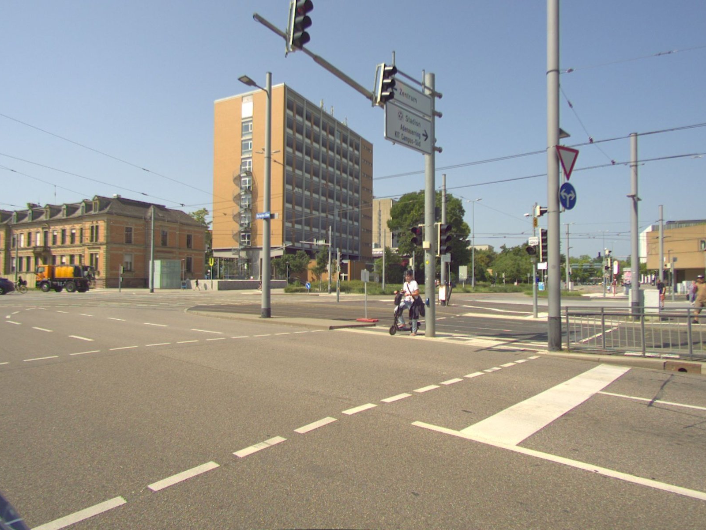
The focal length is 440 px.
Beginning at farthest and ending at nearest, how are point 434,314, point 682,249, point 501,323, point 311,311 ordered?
point 682,249, point 311,311, point 501,323, point 434,314

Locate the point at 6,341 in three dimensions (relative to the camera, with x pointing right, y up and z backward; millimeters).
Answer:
(-7880, -1686, -9582)

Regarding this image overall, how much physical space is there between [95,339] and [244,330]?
394cm

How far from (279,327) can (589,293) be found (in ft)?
166

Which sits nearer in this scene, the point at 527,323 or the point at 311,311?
the point at 527,323

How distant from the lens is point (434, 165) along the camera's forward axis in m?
12.1

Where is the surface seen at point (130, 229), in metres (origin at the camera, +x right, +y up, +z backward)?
(-34.91, 5.43, -67.13)

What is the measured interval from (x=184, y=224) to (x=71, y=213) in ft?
58.6

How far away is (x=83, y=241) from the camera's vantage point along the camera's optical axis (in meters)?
65.5

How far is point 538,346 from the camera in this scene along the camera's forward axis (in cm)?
1033

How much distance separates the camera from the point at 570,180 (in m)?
9.88

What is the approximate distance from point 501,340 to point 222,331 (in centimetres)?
751

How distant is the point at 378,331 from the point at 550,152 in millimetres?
6415

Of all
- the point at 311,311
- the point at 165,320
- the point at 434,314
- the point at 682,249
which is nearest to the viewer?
the point at 434,314

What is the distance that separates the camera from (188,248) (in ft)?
255

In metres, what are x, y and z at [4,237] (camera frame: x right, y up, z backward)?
(-63.24, 4.88, -76.23)

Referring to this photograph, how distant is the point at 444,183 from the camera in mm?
26782

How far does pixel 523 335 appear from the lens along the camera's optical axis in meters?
13.2

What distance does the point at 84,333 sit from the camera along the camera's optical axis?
35.7 feet

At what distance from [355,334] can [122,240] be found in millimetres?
64673

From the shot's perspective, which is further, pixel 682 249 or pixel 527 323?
pixel 682 249

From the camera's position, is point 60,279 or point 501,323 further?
point 60,279

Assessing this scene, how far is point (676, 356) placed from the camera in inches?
337
